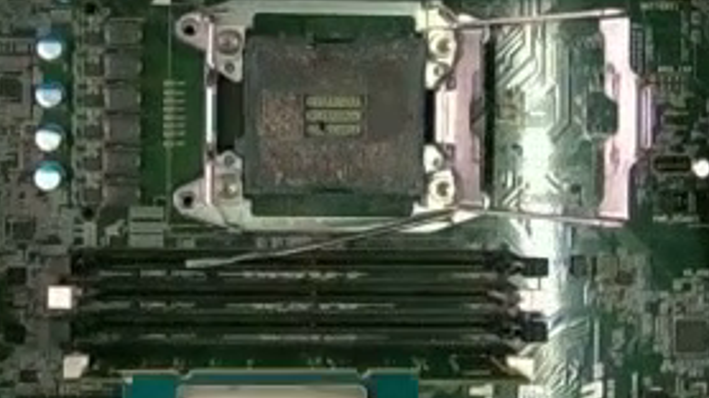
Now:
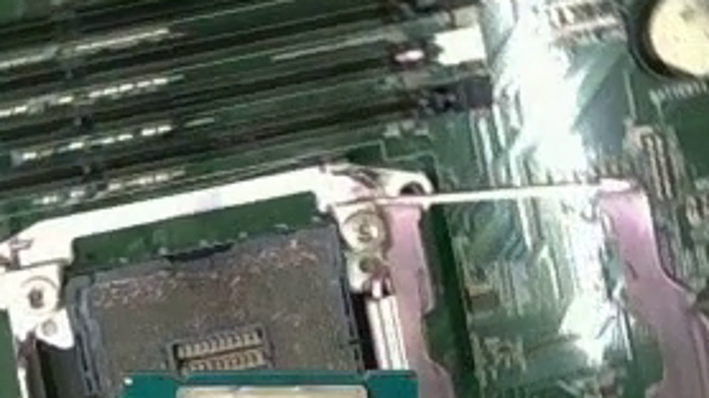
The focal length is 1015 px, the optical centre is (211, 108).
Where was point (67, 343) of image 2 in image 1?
[237, 79]
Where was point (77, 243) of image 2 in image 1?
[257, 16]
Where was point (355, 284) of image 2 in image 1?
[429, 82]
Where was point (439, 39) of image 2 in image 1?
out of view
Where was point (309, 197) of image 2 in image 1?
[411, 20]
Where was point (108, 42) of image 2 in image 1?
out of view
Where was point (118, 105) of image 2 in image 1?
out of view
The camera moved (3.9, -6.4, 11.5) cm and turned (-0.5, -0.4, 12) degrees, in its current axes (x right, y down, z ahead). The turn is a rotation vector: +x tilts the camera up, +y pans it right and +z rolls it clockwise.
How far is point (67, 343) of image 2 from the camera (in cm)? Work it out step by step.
Same point in image 1: (237, 79)
Lens distortion: small
Corrected for the turn = (237, 79) rotated by (0.5, 0.4, -12) degrees = (237, 65)
Disparity in y = 65 - 343 = -278 px
Pixels from centre = 65 - 108 = -43 px
Depth = (focal length × move down - pixels from centre × move ahead) / disparity = (1015 × (-6.4) - (-43) × 11.5) / (-278) = (-6496 - (-494.5)) / (-278) = -6001.5 / (-278) = 21.6 cm
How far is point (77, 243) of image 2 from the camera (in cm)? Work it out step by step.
Same point in image 1: (257, 16)
Lens distortion: small
Corrected for the turn = (257, 16) rotated by (0.5, 0.4, -12) degrees = (243, -1)
Disparity in y = -1 - 243 = -244 px
Pixels from centre = -1 - 108 = -109 px
Depth = (focal length × move down - pixels from centre × move ahead) / disparity = (1015 × (-6.4) - (-109) × 11.5) / (-244) = (-6496 - (-1253.5)) / (-244) = -5242.5 / (-244) = 21.5 cm
